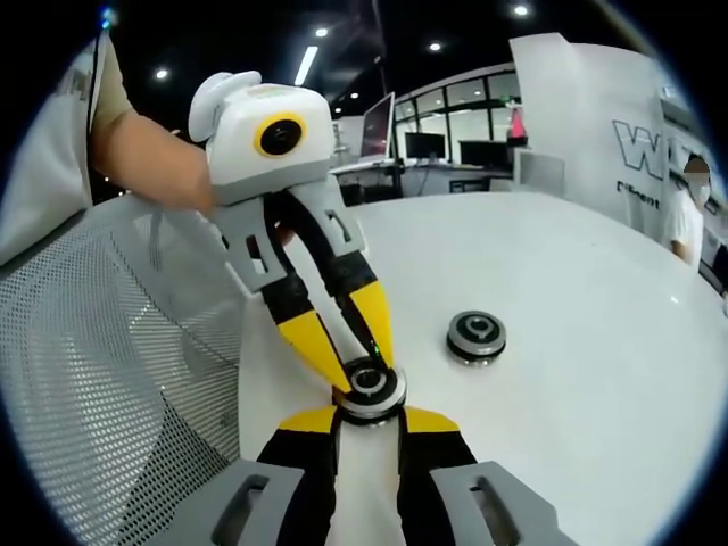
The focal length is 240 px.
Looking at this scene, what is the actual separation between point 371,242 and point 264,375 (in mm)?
257

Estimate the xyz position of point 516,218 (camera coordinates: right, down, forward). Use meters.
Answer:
(0.336, -0.157, 0.450)

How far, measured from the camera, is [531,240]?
0.33 m

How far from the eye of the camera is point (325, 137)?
0.09 metres

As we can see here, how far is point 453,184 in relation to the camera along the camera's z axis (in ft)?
5.87

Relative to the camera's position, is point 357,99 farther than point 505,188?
Yes

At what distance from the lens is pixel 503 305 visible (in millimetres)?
198

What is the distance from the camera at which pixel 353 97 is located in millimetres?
3376

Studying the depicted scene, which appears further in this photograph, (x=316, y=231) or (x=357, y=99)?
(x=357, y=99)

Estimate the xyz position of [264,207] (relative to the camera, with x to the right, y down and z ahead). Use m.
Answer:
(-0.057, -0.045, 0.120)

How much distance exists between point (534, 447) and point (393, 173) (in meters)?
0.86

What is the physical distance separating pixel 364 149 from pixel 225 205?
2.900 ft

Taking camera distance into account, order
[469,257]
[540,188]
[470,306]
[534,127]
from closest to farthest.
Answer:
[470,306], [469,257], [540,188], [534,127]

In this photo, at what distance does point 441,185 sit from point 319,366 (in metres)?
2.09

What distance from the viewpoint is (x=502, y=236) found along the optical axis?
356 mm

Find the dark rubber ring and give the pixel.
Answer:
(395, 396)

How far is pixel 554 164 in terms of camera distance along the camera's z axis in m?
1.10

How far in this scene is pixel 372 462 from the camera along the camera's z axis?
0.10m
